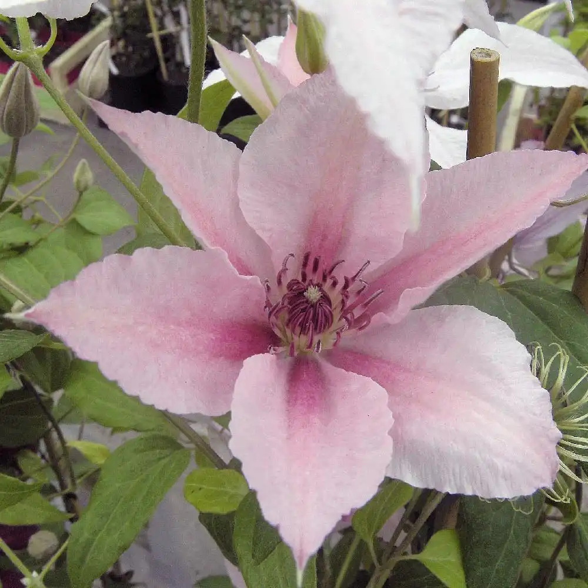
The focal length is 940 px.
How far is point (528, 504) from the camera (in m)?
0.31
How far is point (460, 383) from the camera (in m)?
0.24
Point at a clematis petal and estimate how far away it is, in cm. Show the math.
Location: (163, 324)
Endpoints: (38, 303), (269, 343)
Apparent size = √((269 - 38)² + (343 - 303)²) = 234 px
True size ≈ 5.7 cm
Distance = focal length · true size / apparent size = 940 · 5.7 / 234 = 22.9 cm
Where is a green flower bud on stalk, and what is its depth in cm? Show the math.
Location: (310, 43)
Endpoints: (303, 10), (314, 73)
Apparent size = √((314 - 303)² + (73 - 10)²) = 64 px
True size ≈ 1.8 cm
Distance = focal length · true size / apparent size = 940 · 1.8 / 64 = 26.4 cm
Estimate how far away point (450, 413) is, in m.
0.23
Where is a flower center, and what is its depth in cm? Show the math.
Location: (316, 306)
Endpoints: (269, 320), (381, 290)
Apparent size = √((381 - 269)² + (320 - 290)²) = 116 px
True size ≈ 3.2 cm
Distance = focal length · true size / apparent size = 940 · 3.2 / 116 = 25.9 cm
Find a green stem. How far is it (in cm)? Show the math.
Location: (102, 151)
Endpoints: (24, 56), (179, 245)
Apparent size = √((179 - 24)² + (245 - 56)²) = 244 px
True size ≈ 7.0 cm
Distance = focal length · true size / apparent size = 940 · 7.0 / 244 = 27.0 cm
